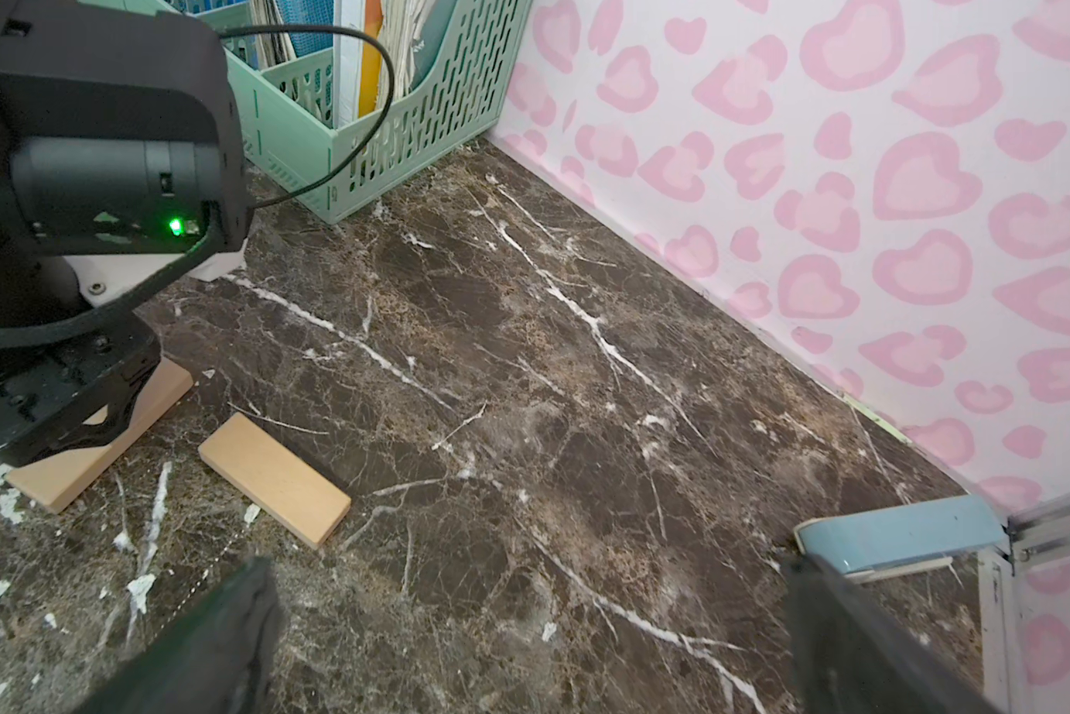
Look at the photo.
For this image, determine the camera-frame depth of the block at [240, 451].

Close to 31 cm.

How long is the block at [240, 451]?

9 cm end to end.

